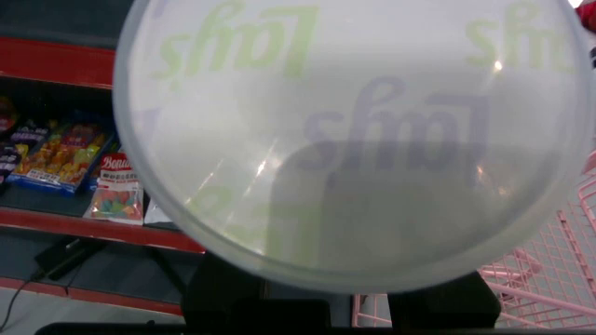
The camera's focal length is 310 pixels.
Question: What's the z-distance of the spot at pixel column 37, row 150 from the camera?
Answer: approx. 71.6 cm

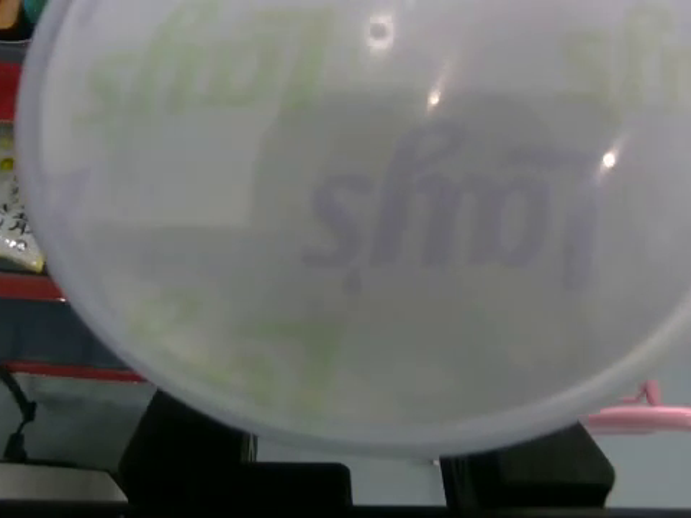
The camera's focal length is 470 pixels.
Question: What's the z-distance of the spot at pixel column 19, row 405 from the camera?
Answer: approx. 95.8 cm

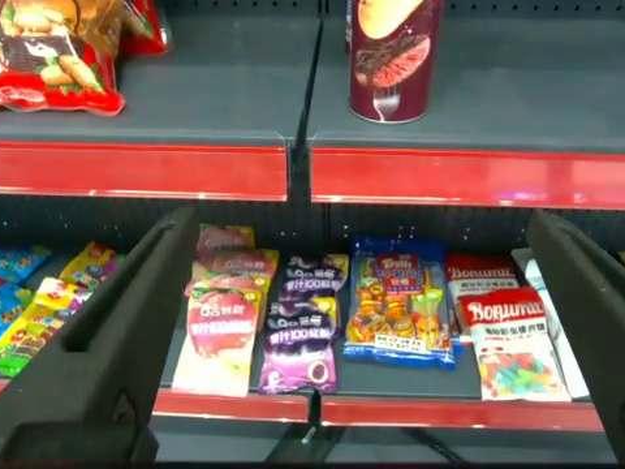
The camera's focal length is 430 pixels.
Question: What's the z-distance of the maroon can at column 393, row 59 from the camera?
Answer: approx. 30.3 cm

